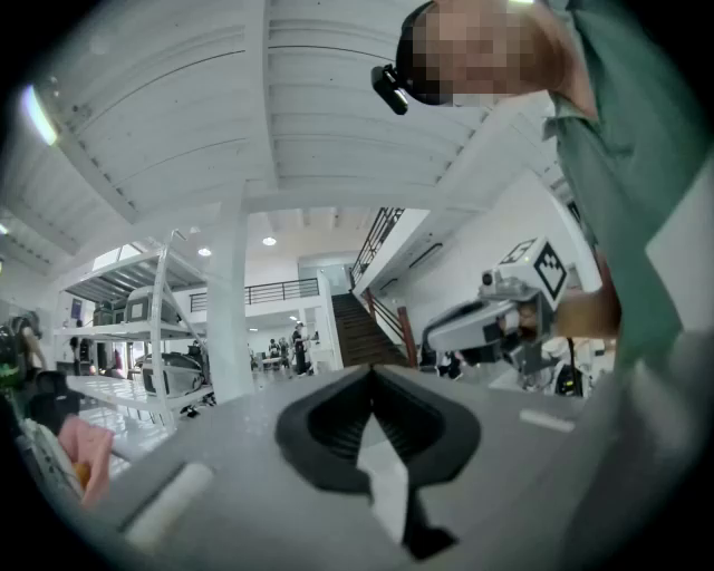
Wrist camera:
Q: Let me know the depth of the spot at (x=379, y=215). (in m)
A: 3.779 metres.
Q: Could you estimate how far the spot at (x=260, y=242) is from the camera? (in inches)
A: That's 209.8 inches.
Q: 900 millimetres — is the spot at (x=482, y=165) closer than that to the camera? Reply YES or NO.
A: NO.
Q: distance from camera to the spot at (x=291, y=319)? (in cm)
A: It's about 521.9 centimetres away.
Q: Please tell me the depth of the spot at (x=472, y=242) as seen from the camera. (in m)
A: Estimated at 2.697 metres.
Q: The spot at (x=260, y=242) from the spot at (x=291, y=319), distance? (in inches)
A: Around 115.8 inches, point to point.
